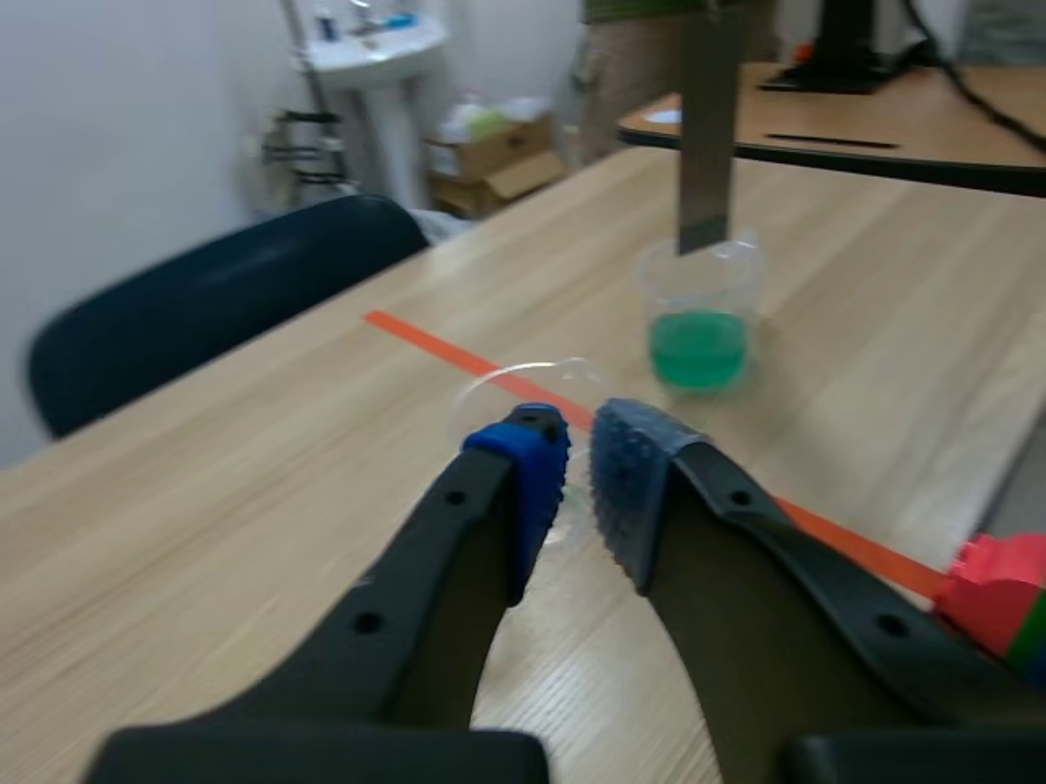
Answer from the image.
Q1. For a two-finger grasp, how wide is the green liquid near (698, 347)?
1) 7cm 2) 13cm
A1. 1) 7cm

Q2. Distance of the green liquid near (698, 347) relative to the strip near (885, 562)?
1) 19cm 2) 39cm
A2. 1) 19cm

